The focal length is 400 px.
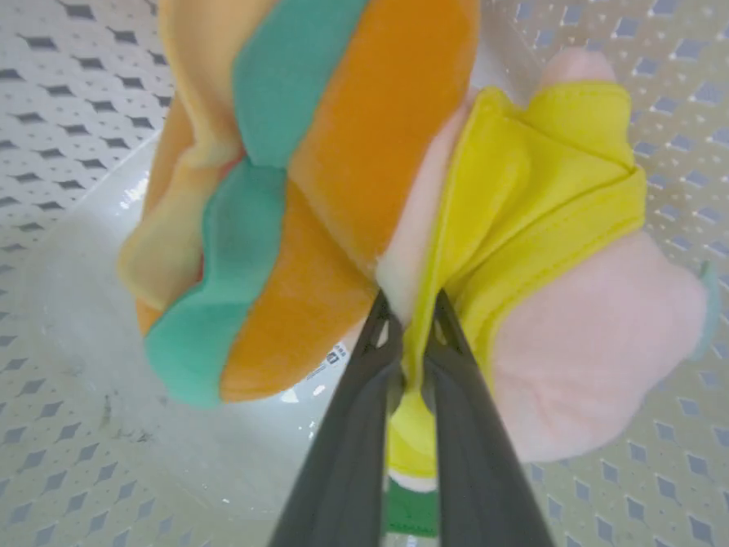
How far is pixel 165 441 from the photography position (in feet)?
0.715

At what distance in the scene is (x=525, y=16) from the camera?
0.134 meters

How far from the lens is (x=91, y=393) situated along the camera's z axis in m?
0.206

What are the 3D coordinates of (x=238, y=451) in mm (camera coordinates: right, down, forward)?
(-67, 95, 223)

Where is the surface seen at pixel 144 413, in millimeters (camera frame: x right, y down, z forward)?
(-111, 71, 217)

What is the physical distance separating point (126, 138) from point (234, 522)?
0.188 metres

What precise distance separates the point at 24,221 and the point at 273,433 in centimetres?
14.6

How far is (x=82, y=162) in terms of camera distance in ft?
0.574

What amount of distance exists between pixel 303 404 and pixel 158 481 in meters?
0.078

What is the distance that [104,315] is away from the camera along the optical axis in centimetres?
20.8

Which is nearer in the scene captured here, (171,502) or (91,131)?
(91,131)

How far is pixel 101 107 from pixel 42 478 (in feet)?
0.494

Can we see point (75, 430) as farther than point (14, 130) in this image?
Yes

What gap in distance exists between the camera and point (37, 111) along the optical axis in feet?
0.465

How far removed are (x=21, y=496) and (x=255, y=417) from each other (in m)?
0.093

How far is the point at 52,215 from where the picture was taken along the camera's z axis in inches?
7.40

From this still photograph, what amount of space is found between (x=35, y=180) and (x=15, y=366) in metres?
0.080

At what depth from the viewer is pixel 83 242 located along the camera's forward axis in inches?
7.74

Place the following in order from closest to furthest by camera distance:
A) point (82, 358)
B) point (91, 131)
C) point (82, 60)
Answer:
point (82, 60)
point (91, 131)
point (82, 358)

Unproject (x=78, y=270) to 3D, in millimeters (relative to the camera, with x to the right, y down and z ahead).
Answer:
(-131, -1, 200)

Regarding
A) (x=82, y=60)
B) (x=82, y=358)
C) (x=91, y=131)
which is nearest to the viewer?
(x=82, y=60)

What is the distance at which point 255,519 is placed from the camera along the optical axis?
0.212m

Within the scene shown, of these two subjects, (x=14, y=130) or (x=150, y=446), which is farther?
(x=150, y=446)
